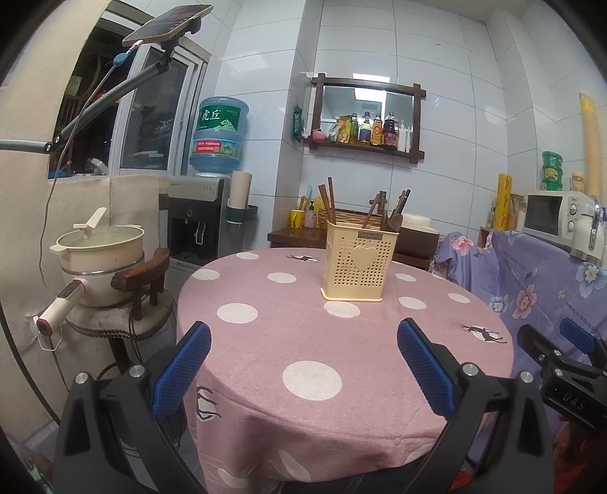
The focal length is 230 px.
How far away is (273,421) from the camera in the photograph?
0.620 feet

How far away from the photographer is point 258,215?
119.3 cm

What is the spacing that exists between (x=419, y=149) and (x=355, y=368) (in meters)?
1.442

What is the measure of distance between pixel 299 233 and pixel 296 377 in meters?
1.008

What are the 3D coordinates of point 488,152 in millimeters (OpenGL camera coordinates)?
(1269, 701, -1102)

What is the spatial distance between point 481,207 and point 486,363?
140.4 centimetres

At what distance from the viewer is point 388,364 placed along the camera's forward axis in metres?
0.281

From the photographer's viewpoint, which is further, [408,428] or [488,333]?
[488,333]

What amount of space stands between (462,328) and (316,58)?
1816 mm

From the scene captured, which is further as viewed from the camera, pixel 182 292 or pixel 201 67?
pixel 201 67

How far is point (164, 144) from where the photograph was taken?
37.74 inches

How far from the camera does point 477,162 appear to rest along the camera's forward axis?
1.149 m

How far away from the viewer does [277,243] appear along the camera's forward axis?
1.175 metres

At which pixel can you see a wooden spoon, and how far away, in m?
[394,223], 0.441 m

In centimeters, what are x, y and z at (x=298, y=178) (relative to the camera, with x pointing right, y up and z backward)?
(-3.6, 49.5, -145.5)

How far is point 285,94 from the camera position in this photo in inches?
39.66

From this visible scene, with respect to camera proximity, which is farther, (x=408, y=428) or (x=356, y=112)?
(x=356, y=112)

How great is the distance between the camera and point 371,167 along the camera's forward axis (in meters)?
1.361
